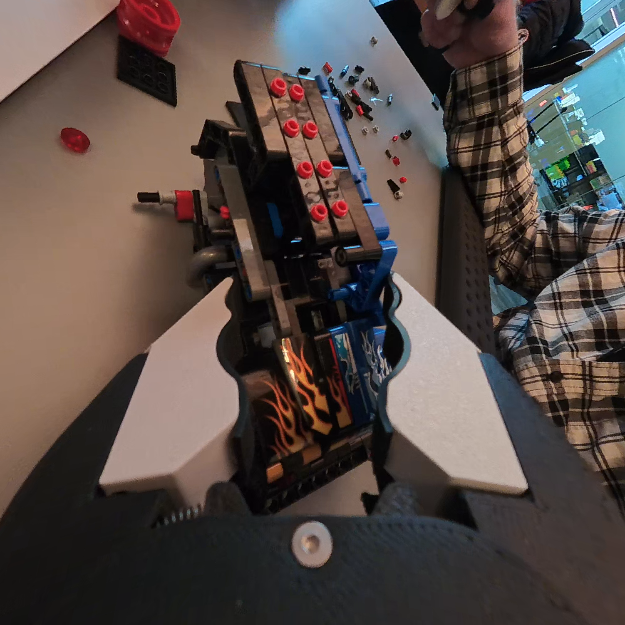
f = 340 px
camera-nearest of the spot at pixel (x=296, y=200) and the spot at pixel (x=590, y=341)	The spot at pixel (x=296, y=200)
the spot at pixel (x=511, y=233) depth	48.9 centimetres
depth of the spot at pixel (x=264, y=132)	11.3 centimetres
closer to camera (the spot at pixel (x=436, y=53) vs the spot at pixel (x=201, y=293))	The spot at pixel (x=201, y=293)
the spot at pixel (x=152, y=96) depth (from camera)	19.6 centimetres
